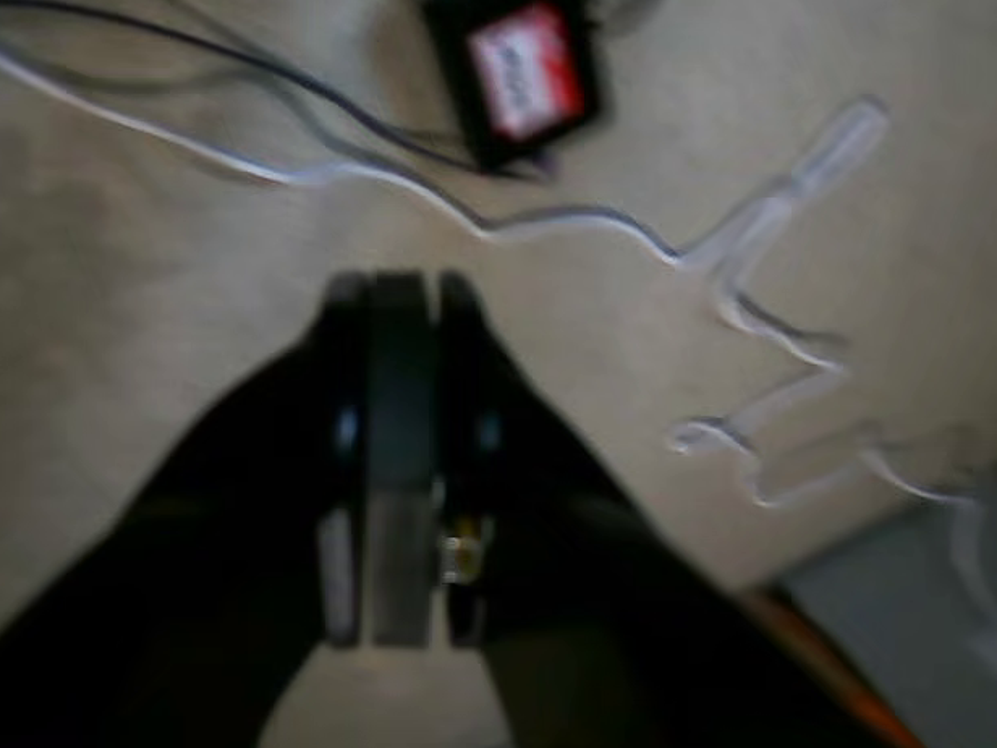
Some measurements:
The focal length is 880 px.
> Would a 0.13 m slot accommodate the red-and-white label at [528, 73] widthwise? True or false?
True.
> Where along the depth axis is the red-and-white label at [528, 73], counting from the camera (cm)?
57.6
